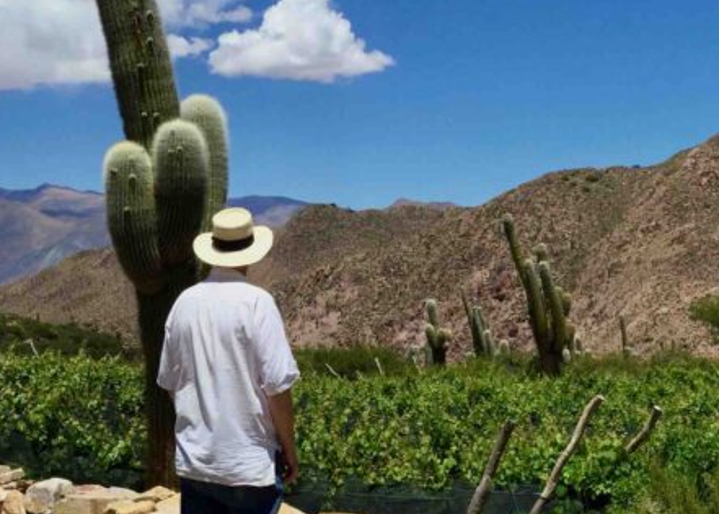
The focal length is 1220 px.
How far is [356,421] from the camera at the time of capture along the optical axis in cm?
897

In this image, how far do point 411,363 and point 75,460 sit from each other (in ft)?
47.9

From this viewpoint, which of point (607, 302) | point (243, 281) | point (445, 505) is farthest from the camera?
point (607, 302)

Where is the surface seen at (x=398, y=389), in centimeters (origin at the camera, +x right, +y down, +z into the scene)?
(38, 128, 1180)

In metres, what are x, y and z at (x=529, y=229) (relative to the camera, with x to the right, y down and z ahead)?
(8.74, -1.42, 63.18)

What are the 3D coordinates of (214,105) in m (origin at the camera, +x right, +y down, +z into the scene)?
(-1.05, -1.09, 8.78)

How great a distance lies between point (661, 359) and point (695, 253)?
3116cm

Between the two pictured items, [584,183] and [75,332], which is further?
[584,183]

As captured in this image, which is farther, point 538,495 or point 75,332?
point 75,332

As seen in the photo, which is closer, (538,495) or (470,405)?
(538,495)

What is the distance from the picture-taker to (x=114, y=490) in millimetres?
6912

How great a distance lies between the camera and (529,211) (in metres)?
64.9

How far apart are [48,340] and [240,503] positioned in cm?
3292

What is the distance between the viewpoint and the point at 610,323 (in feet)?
165

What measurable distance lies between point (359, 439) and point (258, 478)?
8.61 feet

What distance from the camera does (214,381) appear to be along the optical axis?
5182 millimetres

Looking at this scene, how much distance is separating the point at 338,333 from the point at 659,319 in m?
20.9

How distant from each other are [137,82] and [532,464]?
3.53 metres

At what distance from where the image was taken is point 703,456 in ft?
23.7

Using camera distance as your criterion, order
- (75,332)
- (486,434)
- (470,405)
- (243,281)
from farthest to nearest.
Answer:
(75,332)
(470,405)
(486,434)
(243,281)

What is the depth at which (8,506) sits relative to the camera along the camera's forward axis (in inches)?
277

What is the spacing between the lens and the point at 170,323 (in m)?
5.42

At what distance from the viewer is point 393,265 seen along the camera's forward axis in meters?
66.7
